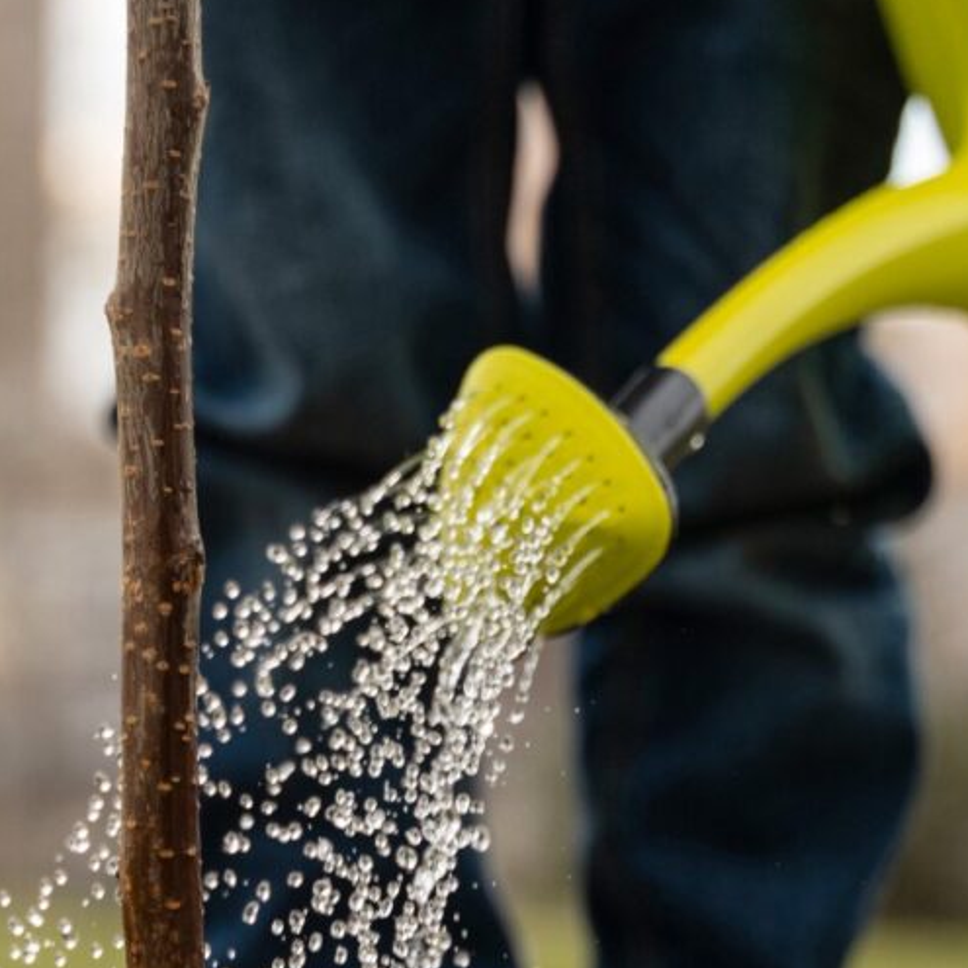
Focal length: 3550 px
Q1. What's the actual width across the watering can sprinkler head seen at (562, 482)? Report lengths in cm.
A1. around 7.9 centimetres

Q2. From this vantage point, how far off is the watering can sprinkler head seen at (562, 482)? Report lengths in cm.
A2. around 104.1 centimetres

